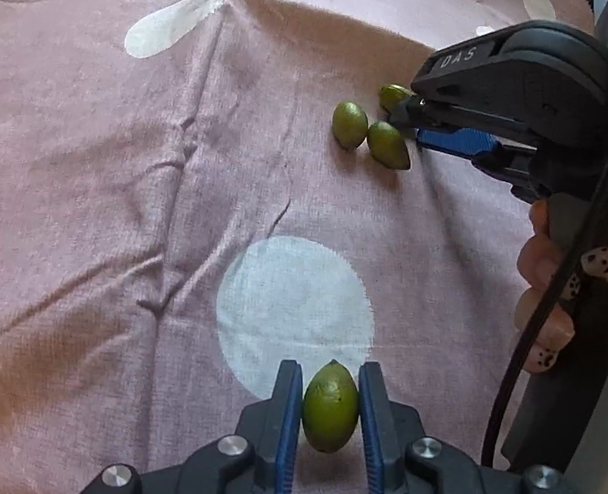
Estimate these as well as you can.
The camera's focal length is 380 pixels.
Query: Tell me the distance from the viewpoint to the pink polka-dot cloth near (84, 181). Measure in meters. Format: JSON
Result: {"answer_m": 0.128}
Query: Compare the point at (311, 297) with the point at (353, 205): which one is closer to the camera? Format: JSON
Result: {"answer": "point at (311, 297)"}
Query: Give me the depth of the point at (514, 403). Measure in meters. Format: JSON
Result: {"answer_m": 0.156}
